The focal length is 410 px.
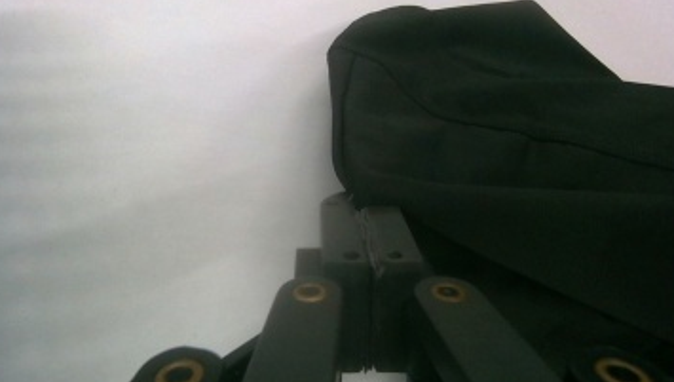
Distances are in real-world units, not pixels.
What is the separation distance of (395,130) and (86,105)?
0.127 meters

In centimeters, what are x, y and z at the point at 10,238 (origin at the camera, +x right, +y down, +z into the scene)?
(-10.8, 1.6, 12.9)

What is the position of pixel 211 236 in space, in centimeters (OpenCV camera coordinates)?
(-4.7, 1.7, 15.1)

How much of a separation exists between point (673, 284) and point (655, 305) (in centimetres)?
1.2

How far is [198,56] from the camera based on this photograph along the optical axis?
0.618 ft

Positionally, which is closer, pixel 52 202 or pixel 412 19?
pixel 52 202

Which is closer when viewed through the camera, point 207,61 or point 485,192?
point 485,192

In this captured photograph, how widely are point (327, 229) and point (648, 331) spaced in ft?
0.468

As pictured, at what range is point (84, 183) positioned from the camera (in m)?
0.145

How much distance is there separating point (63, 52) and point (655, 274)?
0.260m

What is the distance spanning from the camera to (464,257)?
0.534 feet

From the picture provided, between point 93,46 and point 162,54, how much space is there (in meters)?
0.028

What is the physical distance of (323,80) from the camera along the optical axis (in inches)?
8.07

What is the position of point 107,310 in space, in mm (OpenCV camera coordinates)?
(-75, 39, 128)

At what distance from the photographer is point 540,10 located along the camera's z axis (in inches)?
9.12

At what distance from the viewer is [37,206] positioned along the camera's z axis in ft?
0.447

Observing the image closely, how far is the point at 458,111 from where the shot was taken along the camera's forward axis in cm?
19.4

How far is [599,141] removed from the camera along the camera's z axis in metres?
0.196

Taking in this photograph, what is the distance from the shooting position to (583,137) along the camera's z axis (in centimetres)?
19.6

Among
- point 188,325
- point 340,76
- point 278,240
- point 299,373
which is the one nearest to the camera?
point 299,373

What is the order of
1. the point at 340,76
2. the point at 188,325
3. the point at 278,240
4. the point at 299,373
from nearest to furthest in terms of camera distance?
1. the point at 299,373
2. the point at 188,325
3. the point at 278,240
4. the point at 340,76

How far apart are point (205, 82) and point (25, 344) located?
121mm

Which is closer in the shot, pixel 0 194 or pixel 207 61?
pixel 0 194
